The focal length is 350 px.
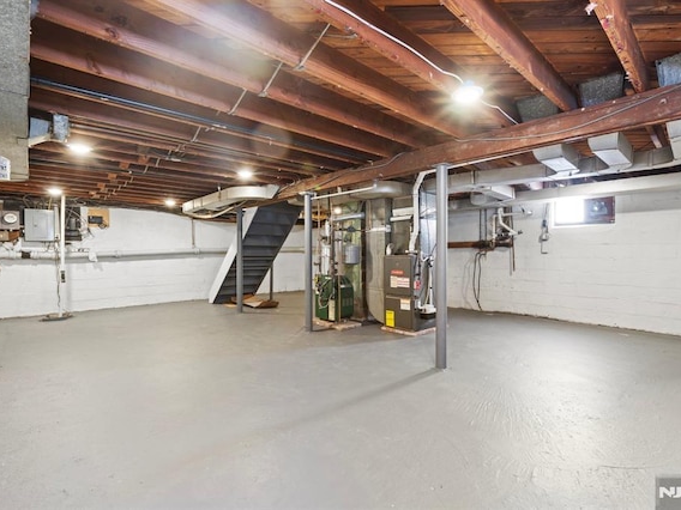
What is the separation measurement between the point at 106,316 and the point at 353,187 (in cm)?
495

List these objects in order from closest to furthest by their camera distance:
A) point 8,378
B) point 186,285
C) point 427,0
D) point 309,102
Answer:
1. point 427,0
2. point 309,102
3. point 8,378
4. point 186,285

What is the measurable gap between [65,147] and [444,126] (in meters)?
3.59

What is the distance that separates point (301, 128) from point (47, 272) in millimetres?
6446

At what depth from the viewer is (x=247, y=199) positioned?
5.60 metres

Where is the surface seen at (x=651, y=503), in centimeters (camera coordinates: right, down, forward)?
(138, 111, 152)

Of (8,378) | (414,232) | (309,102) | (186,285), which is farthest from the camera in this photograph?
(186,285)

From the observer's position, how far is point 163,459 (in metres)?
1.91

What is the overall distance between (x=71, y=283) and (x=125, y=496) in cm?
672

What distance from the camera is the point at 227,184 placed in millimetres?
5508

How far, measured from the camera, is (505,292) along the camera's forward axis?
6188 mm

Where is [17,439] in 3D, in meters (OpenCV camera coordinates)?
(-1.94, 1.11, 2.14)

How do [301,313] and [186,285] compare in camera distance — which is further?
[186,285]

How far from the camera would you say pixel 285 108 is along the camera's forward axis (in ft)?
9.36

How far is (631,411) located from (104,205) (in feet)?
28.2

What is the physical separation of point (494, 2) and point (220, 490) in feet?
8.72

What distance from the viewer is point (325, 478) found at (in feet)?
5.67

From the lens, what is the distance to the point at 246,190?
5227mm

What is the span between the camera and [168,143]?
3.30m

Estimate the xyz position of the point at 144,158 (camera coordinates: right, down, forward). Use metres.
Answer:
(-2.06, -1.02, 3.72)

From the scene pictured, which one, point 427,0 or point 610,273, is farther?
point 610,273

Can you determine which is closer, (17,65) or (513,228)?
(17,65)

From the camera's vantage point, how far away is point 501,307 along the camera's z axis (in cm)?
625
